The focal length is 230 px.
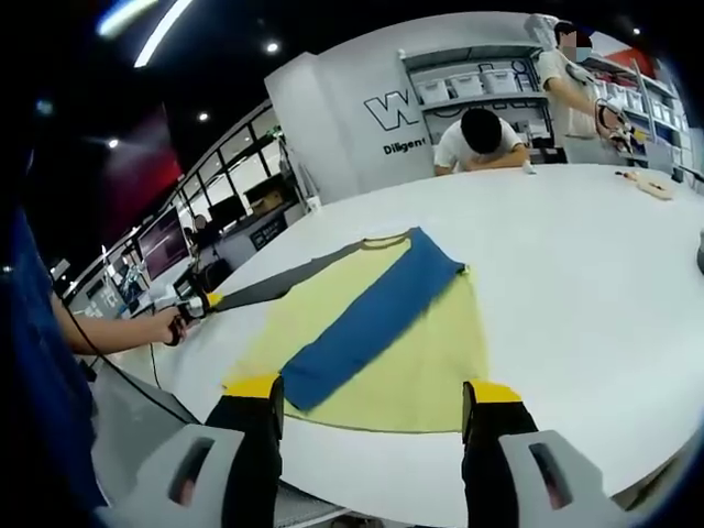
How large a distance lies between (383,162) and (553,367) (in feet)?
9.440

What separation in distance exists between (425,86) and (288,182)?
6.370ft

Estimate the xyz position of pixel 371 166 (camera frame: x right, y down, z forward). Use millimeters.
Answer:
(89, -1347, 2681)

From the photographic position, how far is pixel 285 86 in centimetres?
209.8

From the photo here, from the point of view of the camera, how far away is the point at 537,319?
0.212 m

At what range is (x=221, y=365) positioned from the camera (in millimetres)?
336

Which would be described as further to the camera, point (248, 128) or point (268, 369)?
point (248, 128)

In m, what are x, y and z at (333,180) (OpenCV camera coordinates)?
(-0.372, -1.155, 2.688)

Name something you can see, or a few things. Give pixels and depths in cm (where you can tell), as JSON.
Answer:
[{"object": "garment", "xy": [378, 331], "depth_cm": 29.3}, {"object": "white bench", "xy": [584, 285]}]

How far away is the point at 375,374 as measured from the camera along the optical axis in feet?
0.782

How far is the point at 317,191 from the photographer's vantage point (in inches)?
108.67

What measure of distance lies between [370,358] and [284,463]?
0.158m

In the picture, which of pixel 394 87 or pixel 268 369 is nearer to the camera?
pixel 268 369

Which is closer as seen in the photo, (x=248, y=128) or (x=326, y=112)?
(x=326, y=112)

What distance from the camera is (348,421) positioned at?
0.643 ft

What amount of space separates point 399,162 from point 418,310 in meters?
2.712

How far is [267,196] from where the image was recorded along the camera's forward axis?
98.41 inches

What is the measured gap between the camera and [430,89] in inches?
62.07
